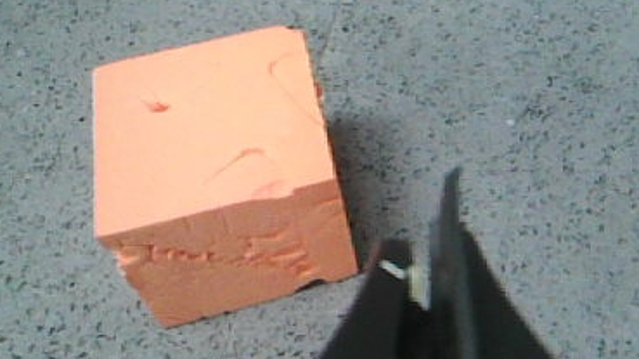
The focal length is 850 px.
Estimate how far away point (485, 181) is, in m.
0.292
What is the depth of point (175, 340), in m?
0.263
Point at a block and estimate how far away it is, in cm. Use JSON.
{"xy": [219, 208], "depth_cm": 22.4}
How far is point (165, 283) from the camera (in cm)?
24.5
